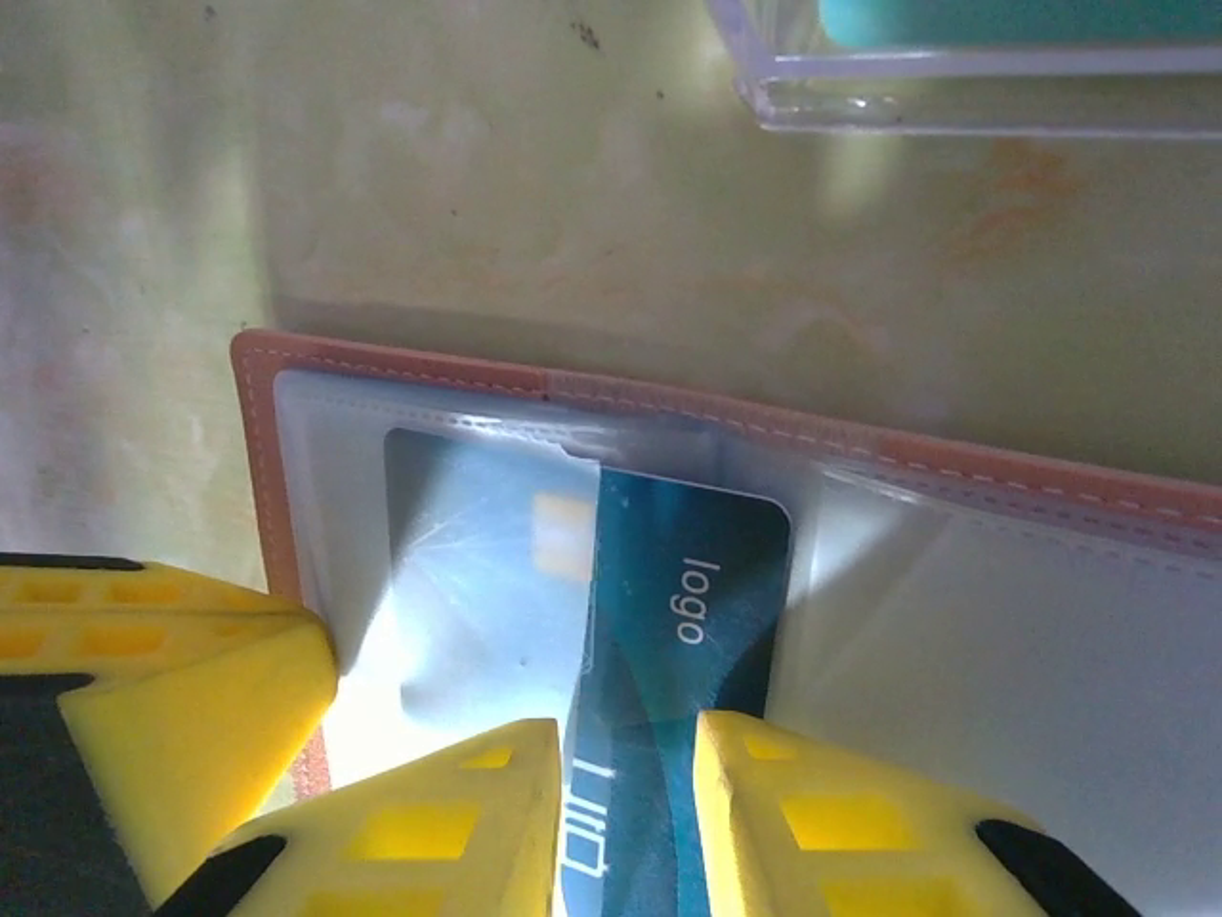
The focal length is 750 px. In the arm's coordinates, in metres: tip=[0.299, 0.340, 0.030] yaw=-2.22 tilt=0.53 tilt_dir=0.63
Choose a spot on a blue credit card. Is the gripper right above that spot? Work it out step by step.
Blue credit card: at (690, 558)
Going straight down, the gripper lands at: (658, 717)
Error right in the image ≈ 0.003 m
Error up in the image ≈ 0.024 m
Image right, in the arm's axes = (cos(yaw), sin(yaw)) = (cos(-2.22), sin(-2.22)) = (-0.605, -0.797)
Image up, in the arm's axes = (-sin(yaw), cos(yaw)) = (0.797, -0.605)
Move = error right × image right + error up × image up = 0.003 × (-0.605, -0.797) + 0.024 × (0.797, -0.605) = (0.017, -0.017) m
New position = tip + move = (0.299, 0.340) + (0.017, -0.017) = (0.316, 0.323) m
Length of the move = √(0.017² + (-0.017)²) = 0.024 m
Lined up (within 0.02 m)? 0.024 ≥ 0.02, so no
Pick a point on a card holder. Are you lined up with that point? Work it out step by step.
Card holder: at (1003, 616)
Going straight down, the gripper lands at: (658, 717)
Error right in the image ≈ 0.038 m
Error up in the image ≈ 0.020 m
Image right, in the arm's axes = (cos(yaw), sin(yaw)) = (cos(-2.22), sin(-2.22)) = (-0.605, -0.797)
Image up, in the arm's axes = (-sin(yaw), cos(yaw)) = (0.797, -0.605)
Move = error right × image right + error up × image up = 0.038 × (-0.605, -0.797) + 0.020 × (0.797, -0.605) = (-0.007, -0.042) m
New position = tip + move = (0.299, 0.340) + (-0.007, -0.042) = (0.292, 0.298) m
Length of the move = √((-0.007)² + (-0.042)²) = 0.043 m
Lined up (within 0.02 m)? 0.043 ≥ 0.02, so no
